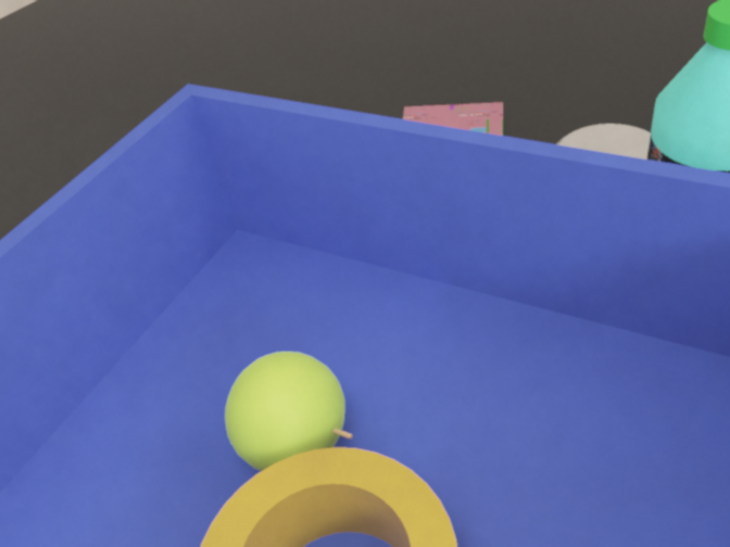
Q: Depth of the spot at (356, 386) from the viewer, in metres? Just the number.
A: 0.437
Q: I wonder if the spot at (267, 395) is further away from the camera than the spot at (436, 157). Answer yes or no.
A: No.
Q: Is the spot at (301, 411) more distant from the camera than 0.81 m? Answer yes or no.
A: No.
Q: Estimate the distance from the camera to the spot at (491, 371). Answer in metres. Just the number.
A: 0.431
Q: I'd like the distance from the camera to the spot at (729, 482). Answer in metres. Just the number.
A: 0.361
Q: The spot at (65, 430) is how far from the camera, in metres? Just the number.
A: 0.444
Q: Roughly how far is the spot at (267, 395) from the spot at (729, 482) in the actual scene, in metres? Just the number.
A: 0.234
